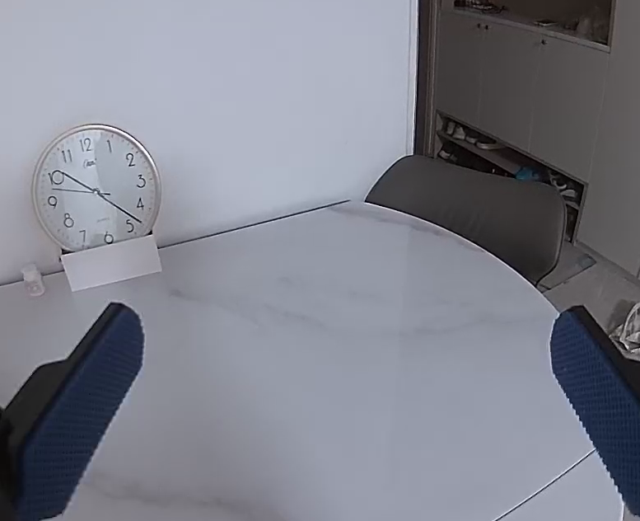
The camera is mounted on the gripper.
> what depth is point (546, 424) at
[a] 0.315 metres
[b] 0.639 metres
b
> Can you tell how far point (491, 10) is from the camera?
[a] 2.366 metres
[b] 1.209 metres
a
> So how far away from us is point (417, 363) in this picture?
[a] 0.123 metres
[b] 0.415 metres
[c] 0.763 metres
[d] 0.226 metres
c
